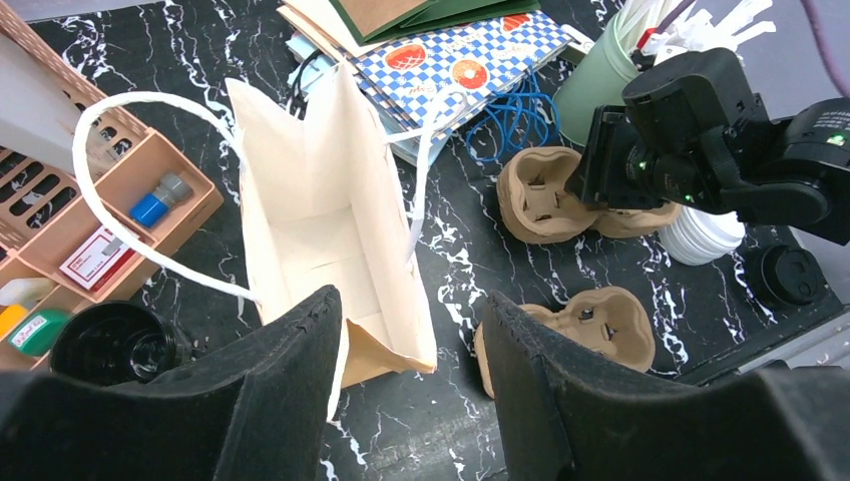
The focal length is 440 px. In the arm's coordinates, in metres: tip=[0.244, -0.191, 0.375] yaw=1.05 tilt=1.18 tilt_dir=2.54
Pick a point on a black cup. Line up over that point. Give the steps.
Black cup: at (116, 348)
Going straight down, the gripper lands at: (357, 351)
Error right in the picture ≈ -0.231 m
Error up in the picture ≈ -0.001 m
Picture right, in the arm's axes = (cos(yaw), sin(yaw)) = (cos(1.05), sin(1.05)) = (0.498, 0.867)
Picture up, in the arm's axes = (-sin(yaw), cos(yaw)) = (-0.867, 0.498)
Move = error right × picture right + error up × picture up = -0.231 × (0.498, 0.867) + (-0.001) × (-0.867, 0.498) = (-0.114, -0.201) m
Target = tip + move = (0.244, -0.191) + (-0.114, -0.201) = (0.130, -0.392) m
Distance to move = √((-0.114)² + (-0.201)²) = 0.231 m
Lined up already (within 0.02 m)? 0.231 ≥ 0.02, so no
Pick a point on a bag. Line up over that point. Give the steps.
Bag: at (326, 230)
Going straight down, the gripper lands at: (357, 351)
Error right in the picture ≈ -0.042 m
Error up in the picture ≈ 0.135 m
Picture right, in the arm's axes = (cos(yaw), sin(yaw)) = (cos(1.05), sin(1.05)) = (0.498, 0.867)
Picture up, in the arm's axes = (-sin(yaw), cos(yaw)) = (-0.867, 0.498)
Move = error right × picture right + error up × picture up = -0.042 × (0.498, 0.867) + 0.135 × (-0.867, 0.498) = (-0.138, 0.031) m
Target = tip + move = (0.244, -0.191) + (-0.138, 0.031) = (0.106, -0.160) m
Distance to move = √((-0.138)² + 0.031²) = 0.141 m
Lined up already (within 0.02 m)? 0.141 ≥ 0.02, so no
